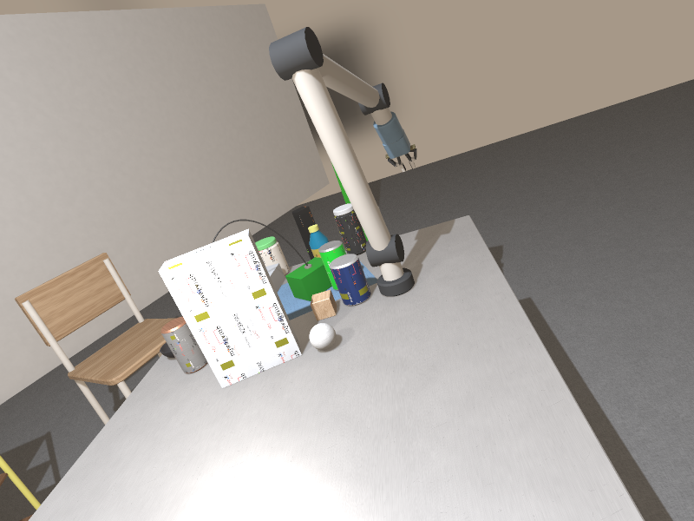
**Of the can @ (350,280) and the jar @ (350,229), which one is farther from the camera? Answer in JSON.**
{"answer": "jar"}

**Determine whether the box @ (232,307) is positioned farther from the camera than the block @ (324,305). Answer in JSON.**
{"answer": false}

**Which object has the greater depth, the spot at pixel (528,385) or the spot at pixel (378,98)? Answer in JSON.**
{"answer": "spot at pixel (378,98)"}

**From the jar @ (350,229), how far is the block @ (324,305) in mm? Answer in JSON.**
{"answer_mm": 361}

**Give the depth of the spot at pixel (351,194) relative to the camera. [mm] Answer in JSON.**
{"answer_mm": 916}

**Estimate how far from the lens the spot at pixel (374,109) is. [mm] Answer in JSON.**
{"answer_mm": 1204}

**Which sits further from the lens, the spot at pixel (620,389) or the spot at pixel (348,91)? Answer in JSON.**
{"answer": "spot at pixel (620,389)"}

